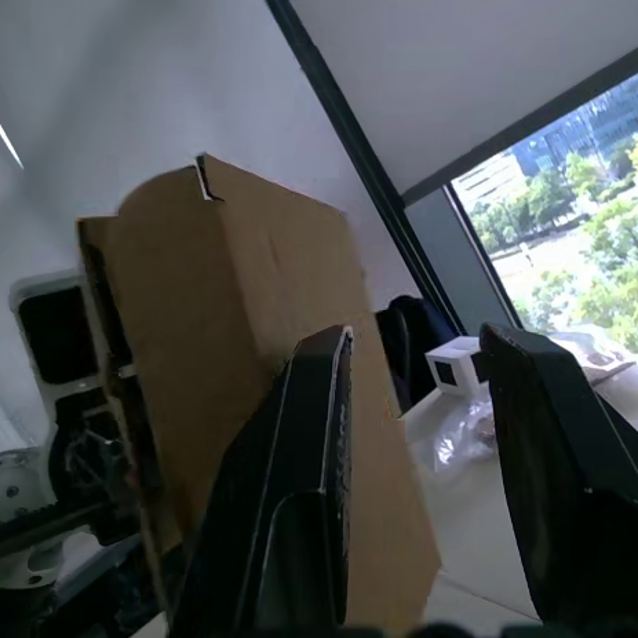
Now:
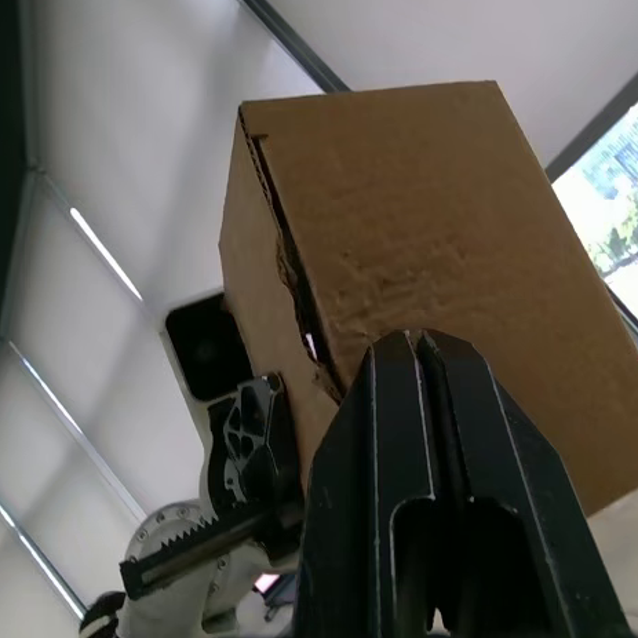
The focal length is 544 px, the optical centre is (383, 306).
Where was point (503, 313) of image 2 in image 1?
hidden
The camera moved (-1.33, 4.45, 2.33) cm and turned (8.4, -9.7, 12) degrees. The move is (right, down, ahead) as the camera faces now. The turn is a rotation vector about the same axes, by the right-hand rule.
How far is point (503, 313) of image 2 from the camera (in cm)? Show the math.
Match in image 1: hidden, so can't triangulate
Estimated depth ≈ 11.8 cm
